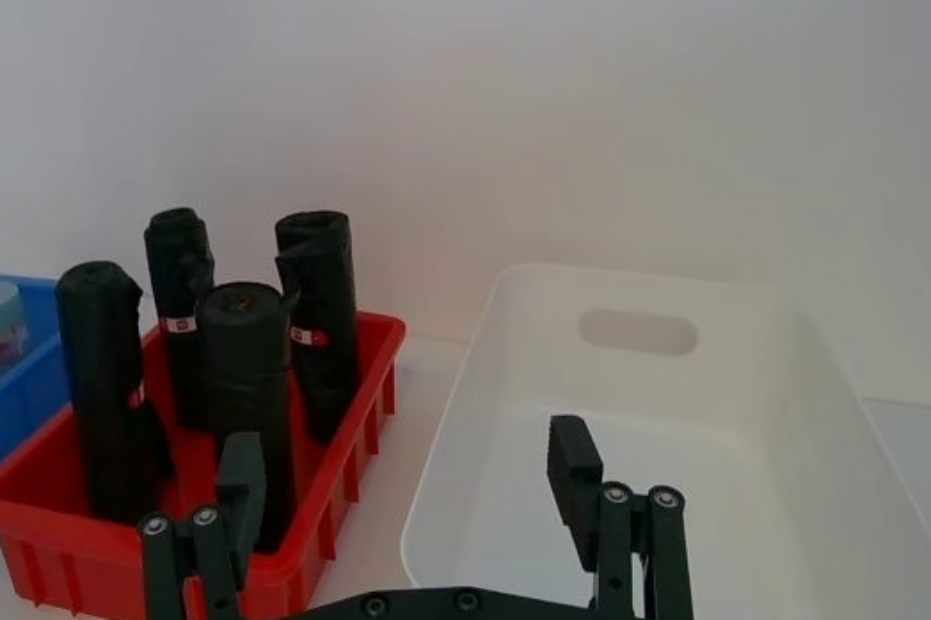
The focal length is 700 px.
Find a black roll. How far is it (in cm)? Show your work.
Location: (127, 457)
Edge pixels: (72, 399), (142, 387)
Size in the image = sqrt((142 - 72)^2 + (399 - 387)^2) = 71 px
Real size ≈ 3.7 cm
Depth = focal length * real size / size in the image = 700 * 3.7 / 71 = 36.5 cm
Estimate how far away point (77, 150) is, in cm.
66.0
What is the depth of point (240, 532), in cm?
14.1
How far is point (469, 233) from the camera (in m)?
0.584
